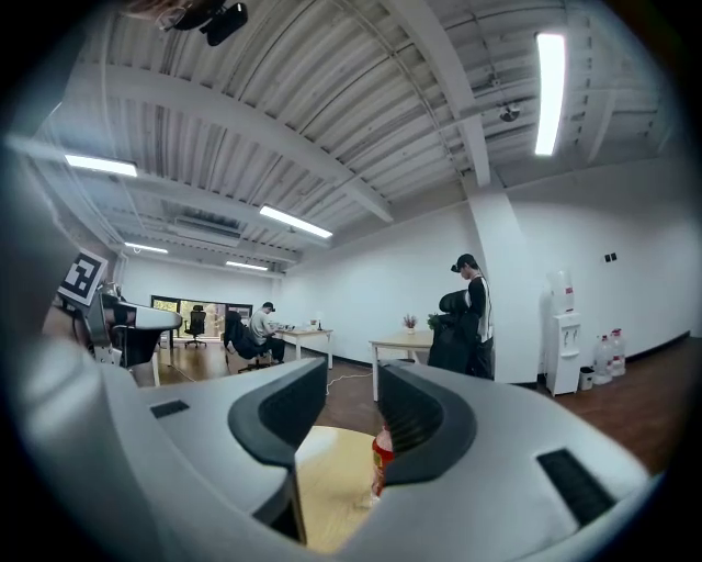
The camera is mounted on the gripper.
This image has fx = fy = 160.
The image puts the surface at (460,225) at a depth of 2.10 m.
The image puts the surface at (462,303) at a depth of 1.08 m.
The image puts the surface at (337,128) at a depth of 1.42 m.
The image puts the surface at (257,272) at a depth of 4.65 m.
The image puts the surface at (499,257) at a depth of 1.62 m.
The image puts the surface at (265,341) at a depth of 2.49 m.
